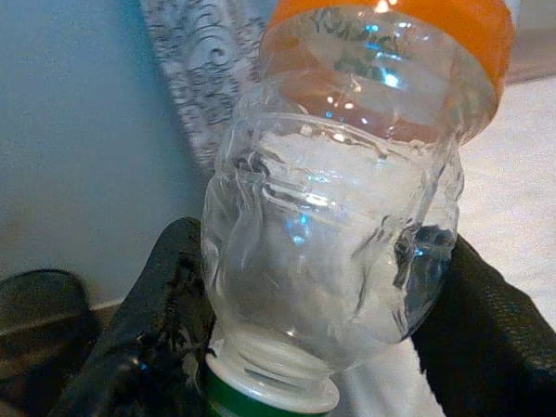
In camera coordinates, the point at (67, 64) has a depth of 59.9 centimeters.
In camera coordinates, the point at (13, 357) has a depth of 86.6 centimeters.
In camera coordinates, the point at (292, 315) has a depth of 6.6 centimeters.
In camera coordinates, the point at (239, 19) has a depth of 46.4 centimeters.
